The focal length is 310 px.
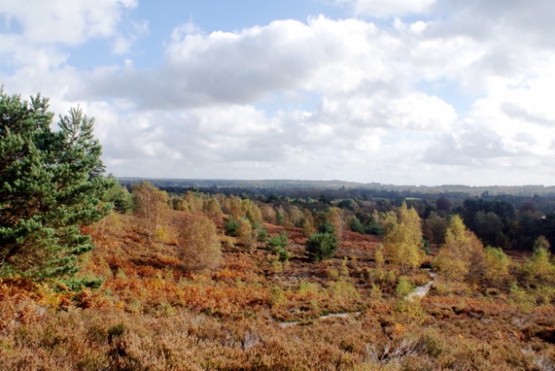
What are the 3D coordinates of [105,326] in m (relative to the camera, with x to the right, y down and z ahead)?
(-4.46, 3.64, 7.91)

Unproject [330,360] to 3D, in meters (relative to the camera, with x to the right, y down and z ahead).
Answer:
(1.28, 4.24, 7.39)

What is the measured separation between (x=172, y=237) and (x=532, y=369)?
38550mm

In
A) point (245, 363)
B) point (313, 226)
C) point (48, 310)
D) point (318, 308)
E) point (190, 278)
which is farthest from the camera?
point (313, 226)

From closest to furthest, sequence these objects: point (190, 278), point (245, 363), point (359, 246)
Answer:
1. point (245, 363)
2. point (190, 278)
3. point (359, 246)

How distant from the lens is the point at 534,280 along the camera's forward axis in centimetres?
3516

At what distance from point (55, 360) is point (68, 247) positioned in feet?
28.6

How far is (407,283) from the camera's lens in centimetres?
2844

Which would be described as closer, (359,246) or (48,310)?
(48,310)

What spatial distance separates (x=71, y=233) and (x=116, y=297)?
157 inches

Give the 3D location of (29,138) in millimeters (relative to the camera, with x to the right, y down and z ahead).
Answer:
(-9519, -1812, 11734)

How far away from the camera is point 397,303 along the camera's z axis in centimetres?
1752

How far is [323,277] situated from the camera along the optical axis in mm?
31719

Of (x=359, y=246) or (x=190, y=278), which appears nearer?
(x=190, y=278)

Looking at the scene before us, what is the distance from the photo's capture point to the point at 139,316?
1088 centimetres

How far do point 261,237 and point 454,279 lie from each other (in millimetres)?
24884

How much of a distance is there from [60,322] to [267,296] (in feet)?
43.7

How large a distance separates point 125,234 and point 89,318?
3160cm

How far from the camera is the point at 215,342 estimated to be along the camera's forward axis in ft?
26.1

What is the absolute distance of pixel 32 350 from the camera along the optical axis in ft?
19.3

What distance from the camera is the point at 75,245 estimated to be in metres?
13.3

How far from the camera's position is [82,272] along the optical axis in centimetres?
1634

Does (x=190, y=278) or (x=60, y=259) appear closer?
(x=60, y=259)
